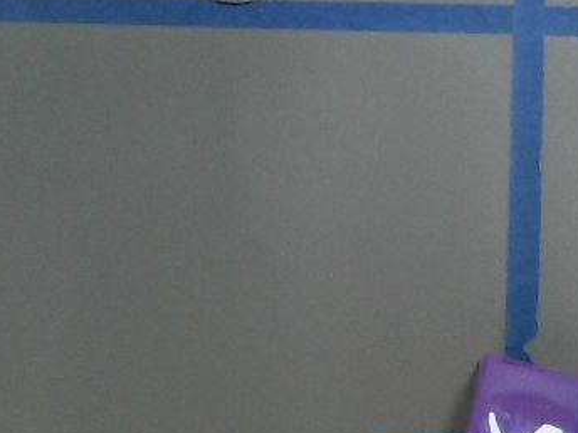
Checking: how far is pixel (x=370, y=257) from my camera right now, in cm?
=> Its depth is about 23.6 centimeters.
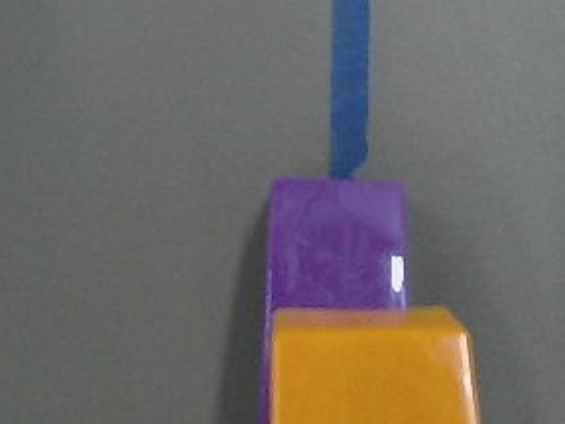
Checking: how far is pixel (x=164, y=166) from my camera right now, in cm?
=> Its depth is about 23.4 centimeters.
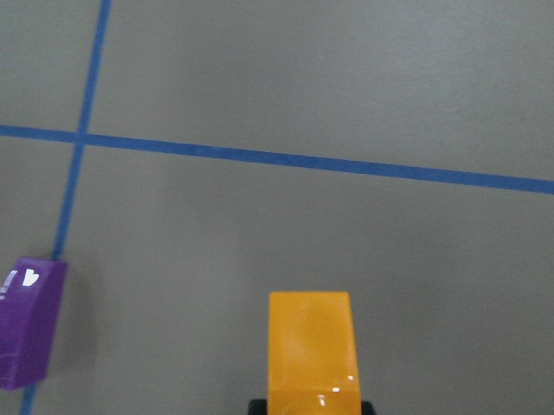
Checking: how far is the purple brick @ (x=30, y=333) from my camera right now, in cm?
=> Its depth is about 32.0 centimeters.
